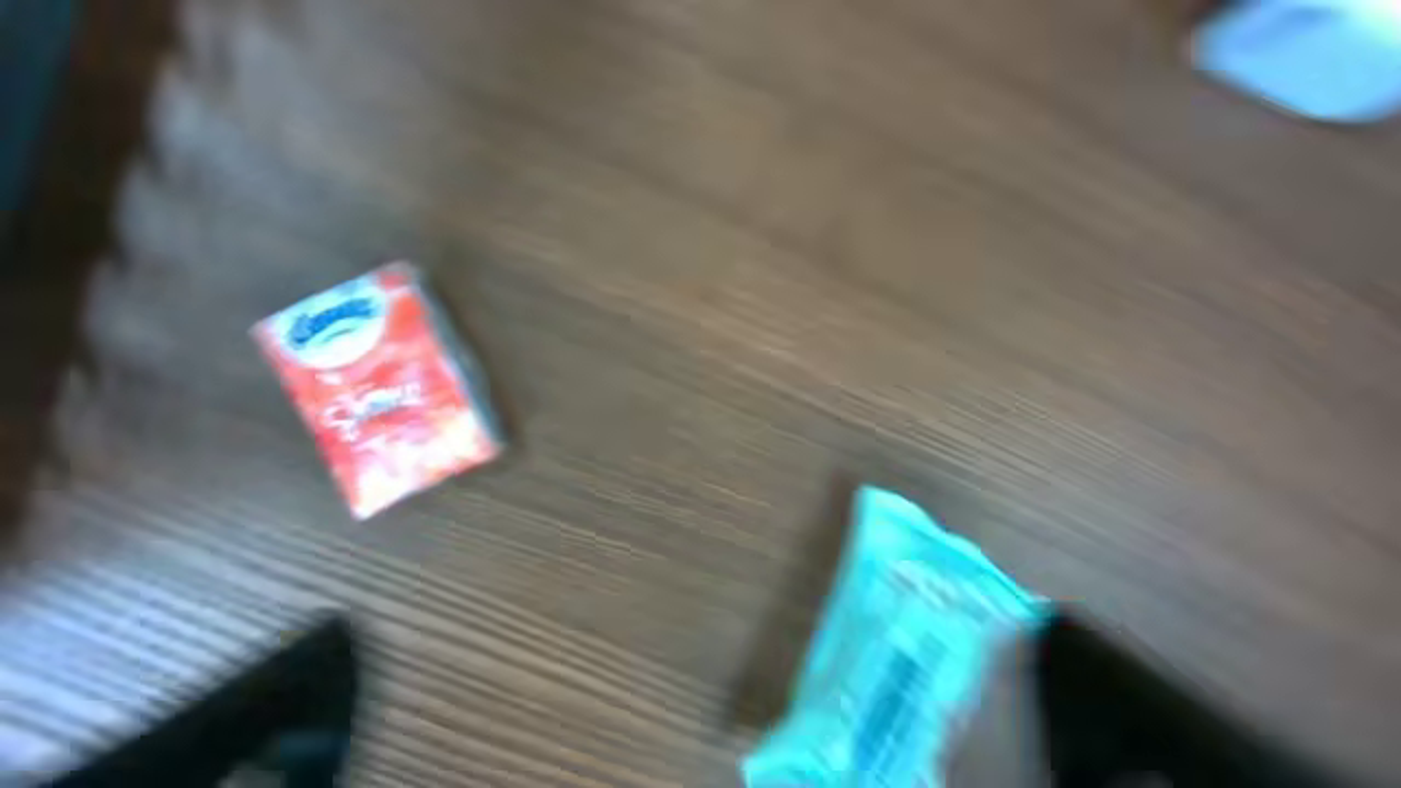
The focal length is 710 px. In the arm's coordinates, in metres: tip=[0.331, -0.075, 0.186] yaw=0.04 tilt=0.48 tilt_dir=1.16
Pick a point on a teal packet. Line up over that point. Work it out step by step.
Teal packet: pixel (927, 609)
Spot straight below the gripper: (593, 464)
Offset right in the image ≈ 0.125 m
Offset up in the image ≈ -0.054 m
Image right, in the arm's axes = (cos(yaw), sin(yaw)) = (cos(0.04), sin(0.04)) = (0.999, 0.040)
Image up, in the arm's axes = (-sin(yaw), cos(yaw)) = (-0.040, 0.999)
Move = offset right * image right + offset up * image up = 0.125 * (0.999, 0.040) + (-0.054) * (-0.040, 0.999) = (0.127, -0.049) m
Goal = tip + move = (0.331, -0.075) + (0.127, -0.049) = (0.458, -0.124) m
Length of the move = sqrt(0.127^2 + (-0.049)^2) = 0.136 m
Lined up before moving (within 0.02 m)? 0.136 >= 0.02, so no
